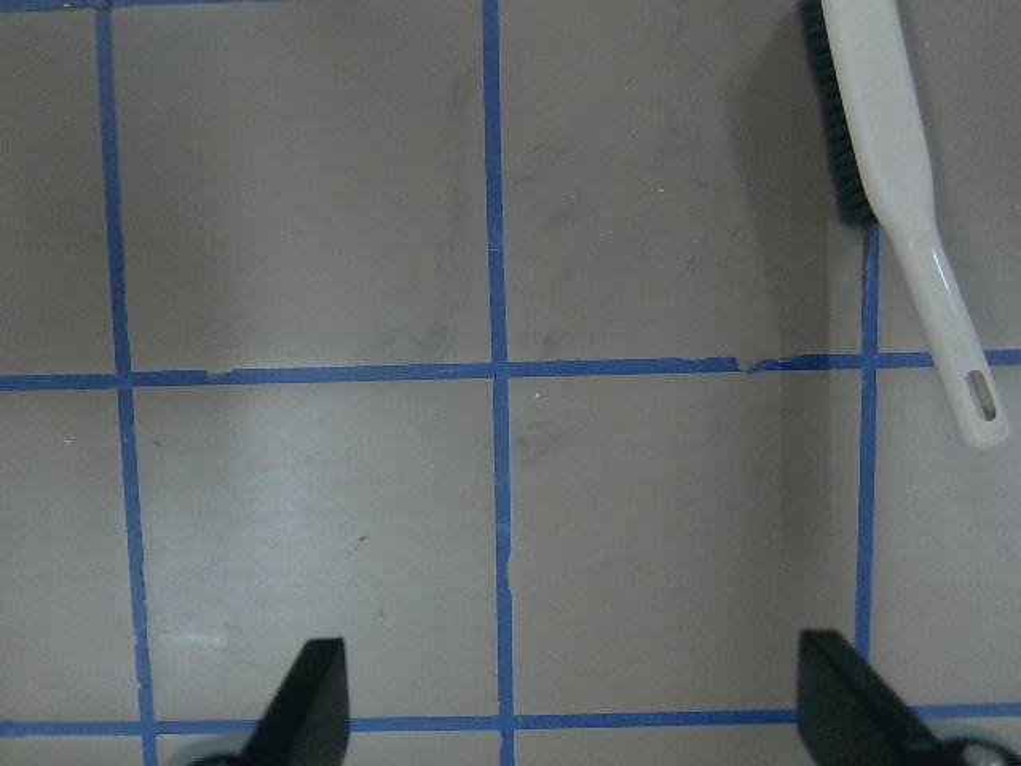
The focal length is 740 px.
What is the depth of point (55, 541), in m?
0.490
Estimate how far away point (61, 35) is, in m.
0.459
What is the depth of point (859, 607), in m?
0.493
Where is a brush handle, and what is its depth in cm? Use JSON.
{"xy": [954, 347], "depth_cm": 39.8}
